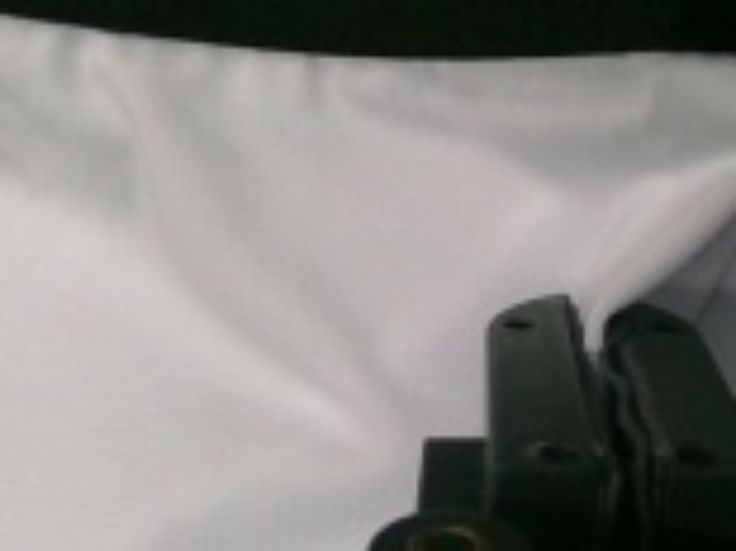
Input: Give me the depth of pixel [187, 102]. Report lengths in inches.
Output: about 5.1 in
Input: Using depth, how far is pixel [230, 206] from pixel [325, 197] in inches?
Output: about 0.5 in
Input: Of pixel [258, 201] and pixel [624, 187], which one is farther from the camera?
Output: pixel [258, 201]
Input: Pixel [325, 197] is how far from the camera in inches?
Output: about 4.7 in
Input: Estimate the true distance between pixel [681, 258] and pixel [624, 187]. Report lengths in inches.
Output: about 0.4 in
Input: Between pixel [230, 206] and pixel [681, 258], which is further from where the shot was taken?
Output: pixel [230, 206]
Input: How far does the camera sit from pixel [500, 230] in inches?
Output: about 4.3 in
